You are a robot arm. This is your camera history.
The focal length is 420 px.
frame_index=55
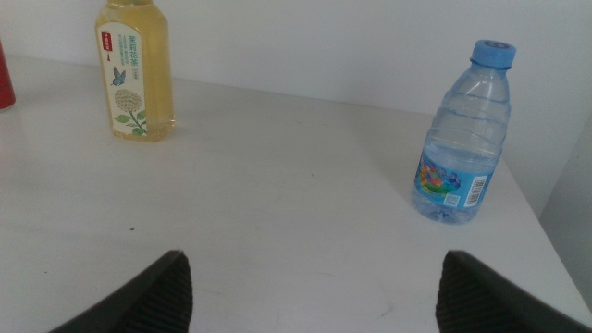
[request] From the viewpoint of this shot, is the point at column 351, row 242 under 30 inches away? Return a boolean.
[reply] true
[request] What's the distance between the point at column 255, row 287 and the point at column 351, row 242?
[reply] 3.9 inches
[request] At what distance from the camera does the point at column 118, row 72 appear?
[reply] 16.4 inches
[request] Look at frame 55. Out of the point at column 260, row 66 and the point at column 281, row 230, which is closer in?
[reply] the point at column 281, row 230
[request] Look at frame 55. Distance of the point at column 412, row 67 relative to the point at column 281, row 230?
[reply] 13.7 inches
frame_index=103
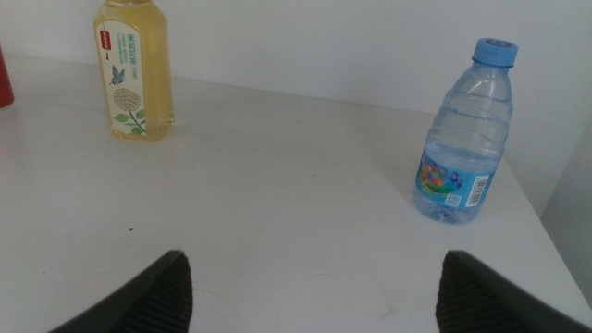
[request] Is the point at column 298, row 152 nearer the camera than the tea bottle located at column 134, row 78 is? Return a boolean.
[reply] false
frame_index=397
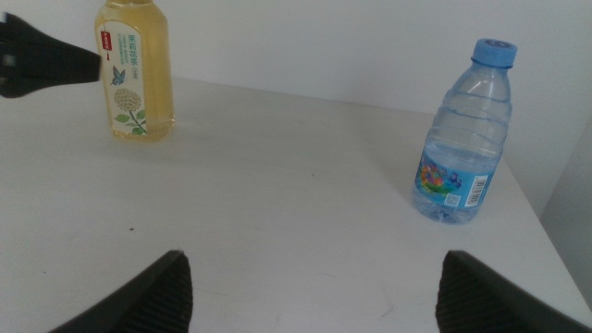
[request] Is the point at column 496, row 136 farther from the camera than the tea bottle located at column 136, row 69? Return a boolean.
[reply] false
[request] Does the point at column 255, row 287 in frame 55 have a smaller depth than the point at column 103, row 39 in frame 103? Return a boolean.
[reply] true
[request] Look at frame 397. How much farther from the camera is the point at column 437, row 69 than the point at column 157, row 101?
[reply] 5.5 inches
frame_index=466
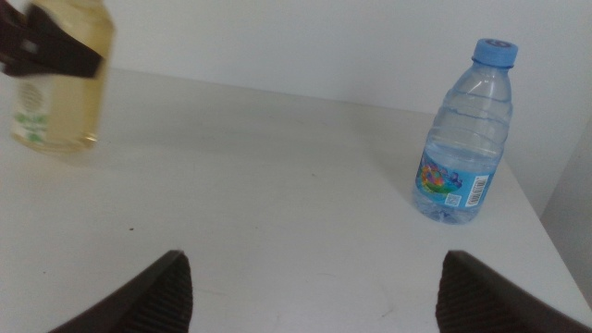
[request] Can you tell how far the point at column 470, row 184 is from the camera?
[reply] 14.5 inches
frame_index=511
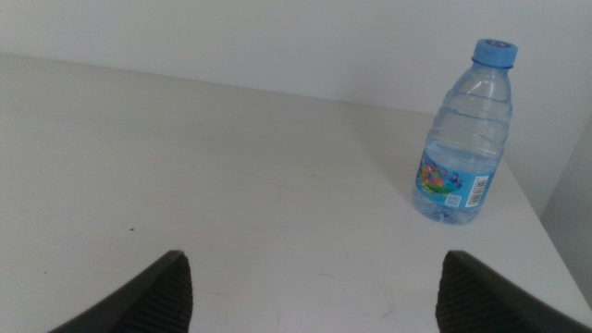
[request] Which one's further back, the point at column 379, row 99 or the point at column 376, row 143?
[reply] the point at column 379, row 99
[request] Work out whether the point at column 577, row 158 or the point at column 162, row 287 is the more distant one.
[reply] the point at column 577, row 158
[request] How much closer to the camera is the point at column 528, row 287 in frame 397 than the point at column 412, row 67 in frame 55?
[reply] 10.0 inches
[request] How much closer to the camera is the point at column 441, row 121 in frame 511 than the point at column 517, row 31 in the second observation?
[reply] 6.8 inches
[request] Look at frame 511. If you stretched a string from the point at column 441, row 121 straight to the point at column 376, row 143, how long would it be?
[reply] 6.6 inches
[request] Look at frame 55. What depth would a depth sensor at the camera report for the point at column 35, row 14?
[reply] 24.7 inches
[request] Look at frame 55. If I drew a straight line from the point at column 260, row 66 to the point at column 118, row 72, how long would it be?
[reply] 9.7 inches
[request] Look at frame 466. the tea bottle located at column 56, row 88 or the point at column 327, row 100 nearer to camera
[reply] the tea bottle located at column 56, row 88
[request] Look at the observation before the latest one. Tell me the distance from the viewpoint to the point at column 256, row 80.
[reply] 25.1 inches
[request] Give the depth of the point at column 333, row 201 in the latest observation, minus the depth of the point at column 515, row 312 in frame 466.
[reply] 13.3 inches
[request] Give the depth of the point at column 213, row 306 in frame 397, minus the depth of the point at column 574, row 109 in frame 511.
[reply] -11.6 inches
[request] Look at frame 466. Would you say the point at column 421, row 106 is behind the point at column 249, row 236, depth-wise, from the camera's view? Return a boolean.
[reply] true
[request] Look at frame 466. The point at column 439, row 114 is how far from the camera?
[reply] 14.8 inches
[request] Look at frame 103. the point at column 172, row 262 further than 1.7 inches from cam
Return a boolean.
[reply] true
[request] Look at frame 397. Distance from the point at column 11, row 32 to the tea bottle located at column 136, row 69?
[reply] 6.0 inches
